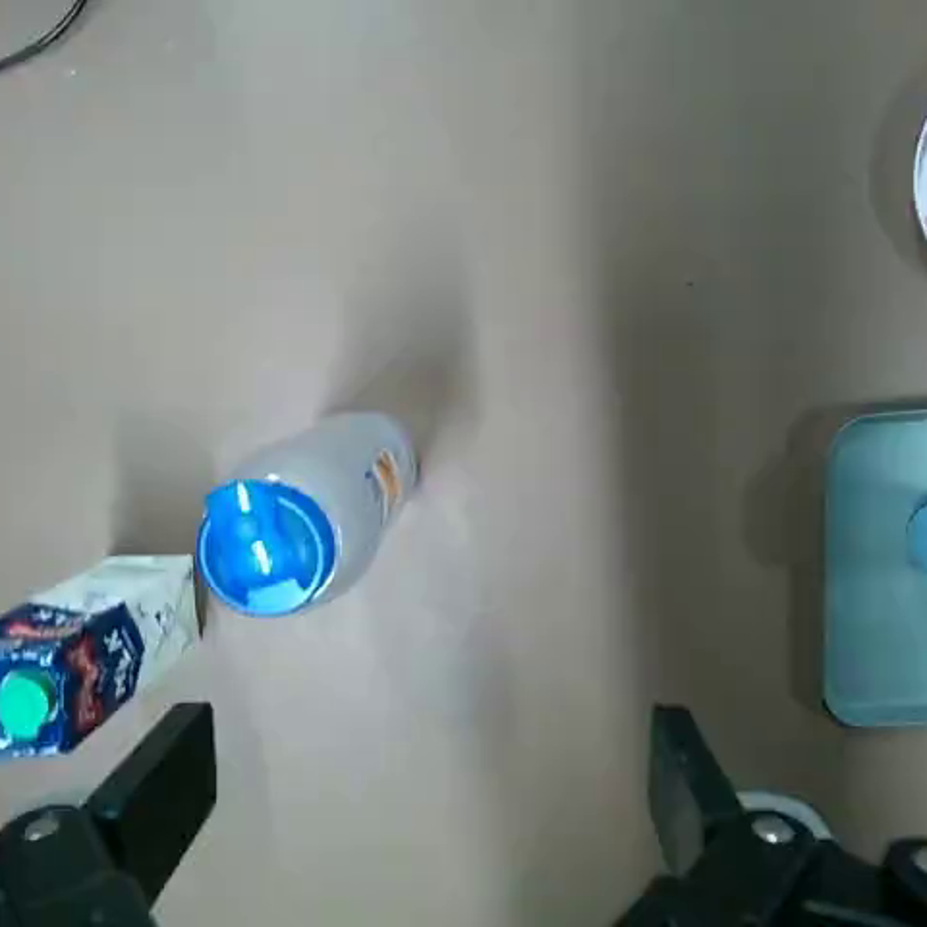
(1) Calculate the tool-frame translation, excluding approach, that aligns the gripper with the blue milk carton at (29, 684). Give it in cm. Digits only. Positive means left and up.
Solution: +25.8, -10.8
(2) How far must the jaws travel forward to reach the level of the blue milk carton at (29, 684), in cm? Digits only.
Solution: 26.4
